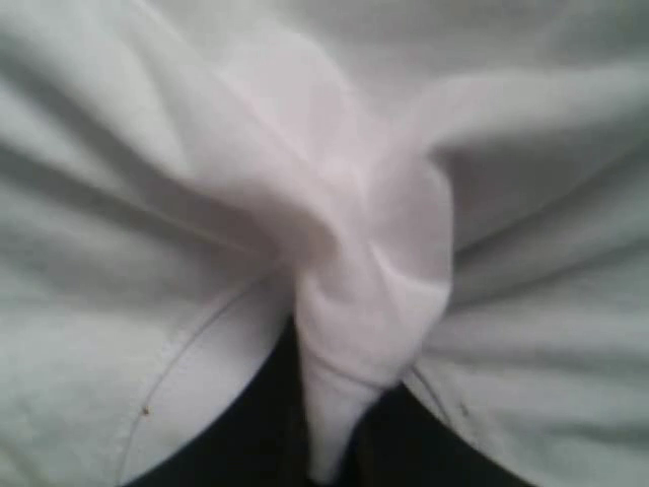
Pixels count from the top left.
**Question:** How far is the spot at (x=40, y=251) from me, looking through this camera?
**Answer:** 0.109 meters

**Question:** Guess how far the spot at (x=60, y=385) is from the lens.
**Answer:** 0.112 meters

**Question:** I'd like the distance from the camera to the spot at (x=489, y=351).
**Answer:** 0.111 meters

